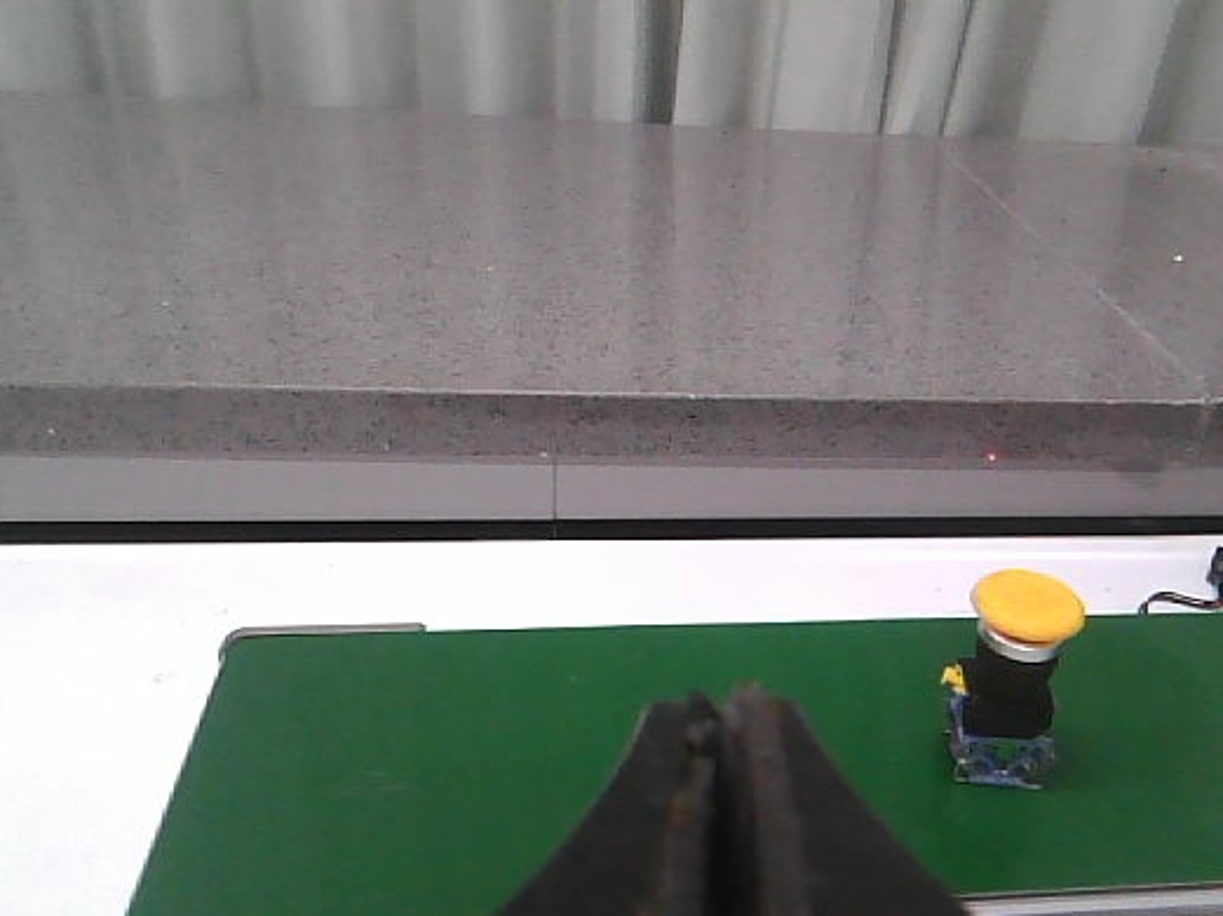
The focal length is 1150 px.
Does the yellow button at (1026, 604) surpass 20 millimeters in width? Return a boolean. true
